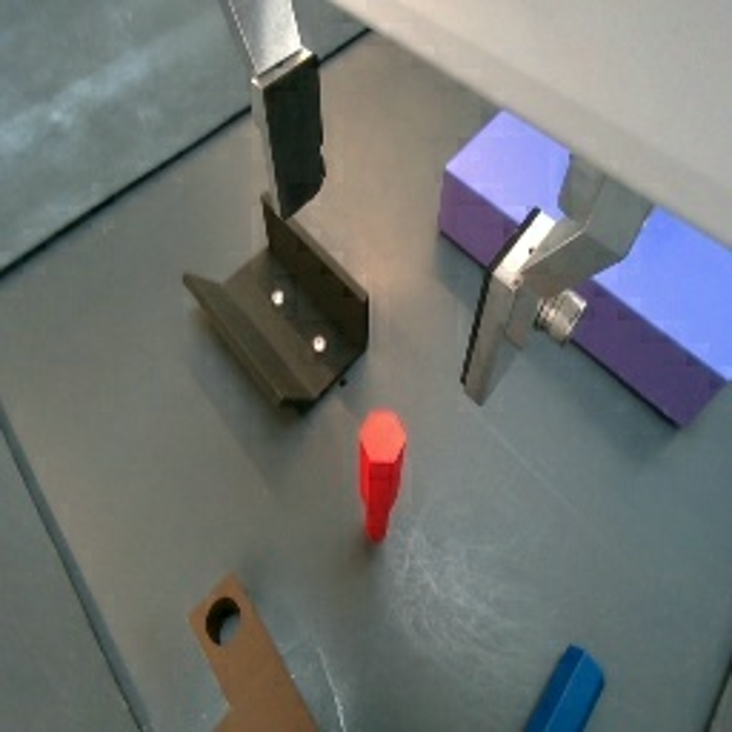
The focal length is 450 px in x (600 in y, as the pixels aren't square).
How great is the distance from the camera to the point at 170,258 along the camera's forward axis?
40.4cm

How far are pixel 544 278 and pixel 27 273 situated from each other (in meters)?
0.45

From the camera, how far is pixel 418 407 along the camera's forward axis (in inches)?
13.30

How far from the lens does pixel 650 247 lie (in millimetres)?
333

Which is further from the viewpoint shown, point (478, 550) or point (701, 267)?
point (701, 267)

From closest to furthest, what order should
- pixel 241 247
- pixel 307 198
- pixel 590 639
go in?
1. pixel 307 198
2. pixel 590 639
3. pixel 241 247

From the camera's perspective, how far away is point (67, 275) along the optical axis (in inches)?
15.57

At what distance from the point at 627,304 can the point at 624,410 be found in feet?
0.21

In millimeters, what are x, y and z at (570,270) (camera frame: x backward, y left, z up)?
(-99, -47, 16)

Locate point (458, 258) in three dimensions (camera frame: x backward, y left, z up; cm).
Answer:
(-40.1, -9.1, 7.2)

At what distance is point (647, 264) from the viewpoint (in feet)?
1.07

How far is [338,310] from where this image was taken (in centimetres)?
34.9

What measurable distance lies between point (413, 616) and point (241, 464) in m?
0.14

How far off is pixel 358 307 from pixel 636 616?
0.766 feet

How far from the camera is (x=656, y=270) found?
0.32 meters

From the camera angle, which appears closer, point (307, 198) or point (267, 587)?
point (307, 198)

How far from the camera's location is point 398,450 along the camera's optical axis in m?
0.21

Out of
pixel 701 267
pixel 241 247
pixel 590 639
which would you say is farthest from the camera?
pixel 241 247

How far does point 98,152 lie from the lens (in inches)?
16.78

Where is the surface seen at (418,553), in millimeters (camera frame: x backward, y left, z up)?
(-293, -40, -92)

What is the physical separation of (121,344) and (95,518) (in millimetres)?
111

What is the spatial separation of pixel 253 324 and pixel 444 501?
181 mm
